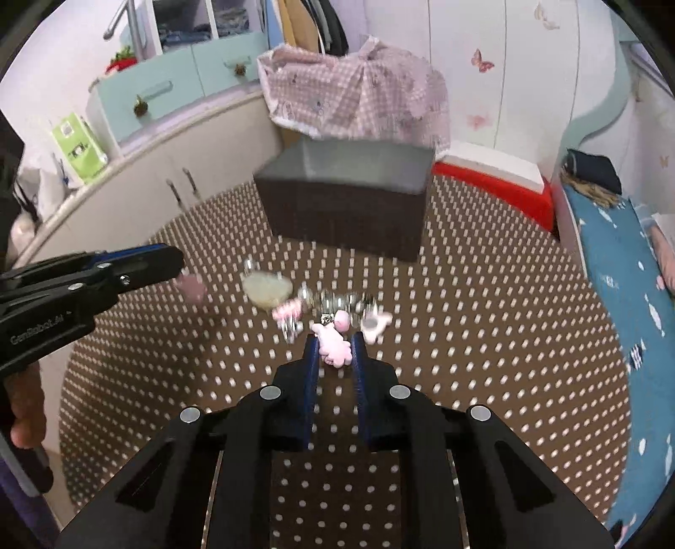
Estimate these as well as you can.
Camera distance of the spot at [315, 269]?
Looks like 21.6 centimeters.

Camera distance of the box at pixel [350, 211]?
Looks like 19.4 centimeters.

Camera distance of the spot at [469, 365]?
Looks like 14.6 centimeters.

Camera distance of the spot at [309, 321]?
Looks like 18.2 centimeters.

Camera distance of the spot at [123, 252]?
Looks like 10.2 centimeters.

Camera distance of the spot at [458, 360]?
Looks like 14.8 centimeters.

